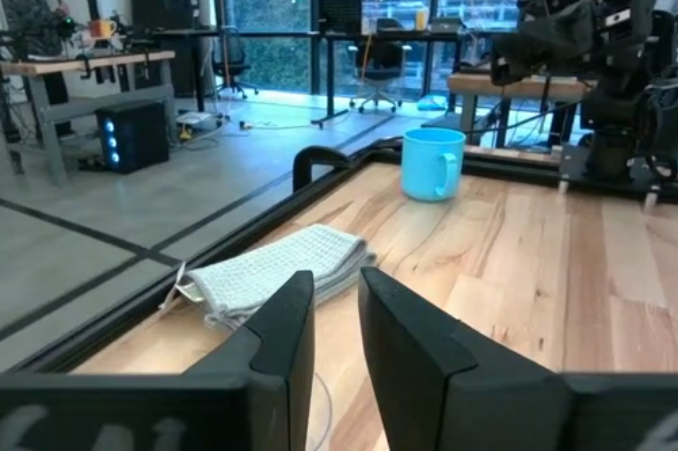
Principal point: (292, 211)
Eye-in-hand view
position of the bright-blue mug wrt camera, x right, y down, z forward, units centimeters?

(19.3, -6.6, 59.6)

